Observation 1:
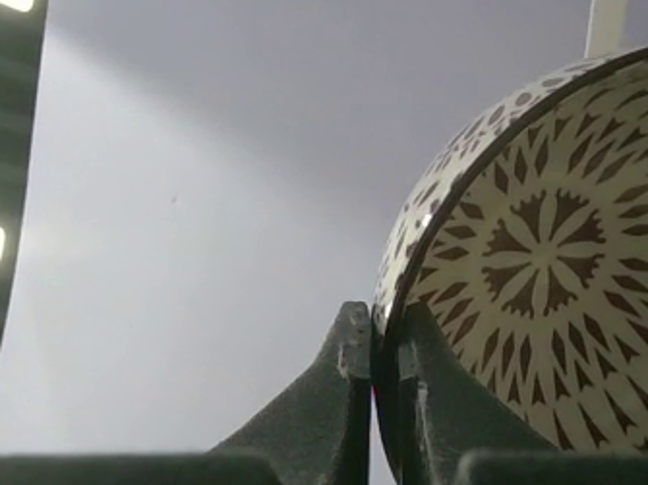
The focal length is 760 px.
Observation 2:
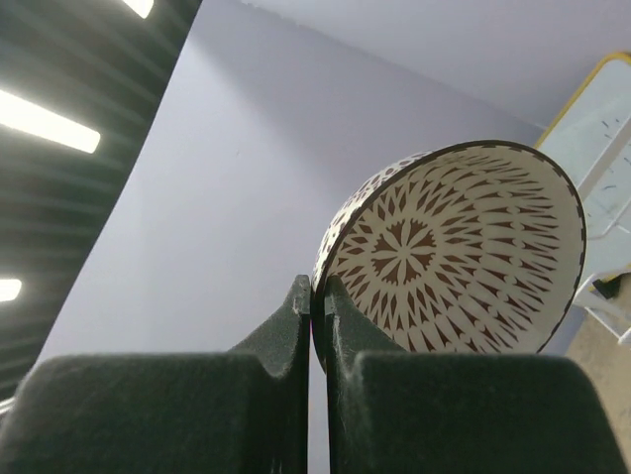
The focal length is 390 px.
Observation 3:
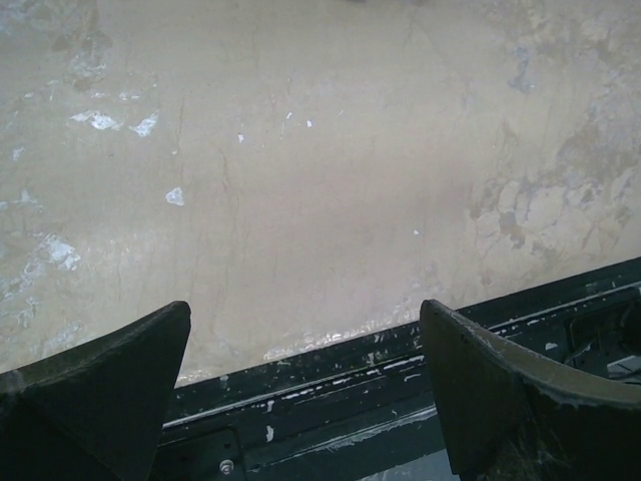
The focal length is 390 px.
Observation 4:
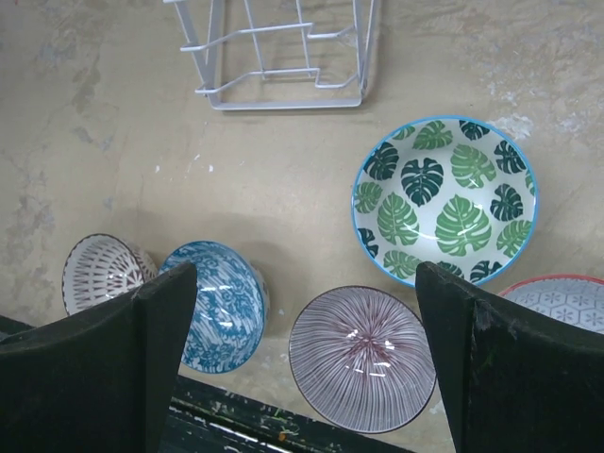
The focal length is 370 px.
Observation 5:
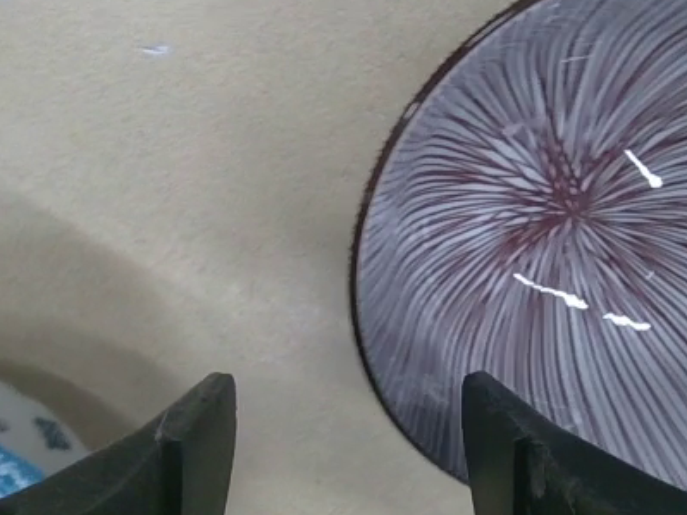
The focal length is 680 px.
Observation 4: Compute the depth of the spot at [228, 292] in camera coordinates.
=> 37.3 cm.
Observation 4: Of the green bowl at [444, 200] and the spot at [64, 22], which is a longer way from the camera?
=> The spot at [64, 22].
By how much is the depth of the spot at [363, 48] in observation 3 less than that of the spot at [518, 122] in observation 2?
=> 26.7 cm.
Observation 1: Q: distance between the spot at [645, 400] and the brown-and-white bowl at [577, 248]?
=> 4.2 cm.
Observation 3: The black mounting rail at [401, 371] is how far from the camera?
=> 43.0 cm.
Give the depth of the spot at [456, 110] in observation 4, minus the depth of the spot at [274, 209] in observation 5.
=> 12.2 cm.
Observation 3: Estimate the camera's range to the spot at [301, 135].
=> 40.0 cm.
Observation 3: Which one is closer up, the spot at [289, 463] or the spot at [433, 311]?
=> The spot at [433, 311].
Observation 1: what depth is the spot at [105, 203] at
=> 92.5 cm.
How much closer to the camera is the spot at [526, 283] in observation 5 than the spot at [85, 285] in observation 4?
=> 23.0 cm.
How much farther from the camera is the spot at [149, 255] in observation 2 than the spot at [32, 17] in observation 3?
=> 51.9 cm.
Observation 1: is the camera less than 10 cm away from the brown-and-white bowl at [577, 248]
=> Nope.
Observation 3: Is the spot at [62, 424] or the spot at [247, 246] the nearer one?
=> The spot at [62, 424].
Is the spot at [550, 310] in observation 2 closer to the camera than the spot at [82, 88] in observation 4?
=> Yep.
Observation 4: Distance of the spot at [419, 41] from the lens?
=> 31.0 cm.
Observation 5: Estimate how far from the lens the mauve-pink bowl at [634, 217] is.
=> 16.5 cm.
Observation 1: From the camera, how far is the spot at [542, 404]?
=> 18.5 cm.
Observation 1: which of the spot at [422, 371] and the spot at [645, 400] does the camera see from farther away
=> The spot at [645, 400].
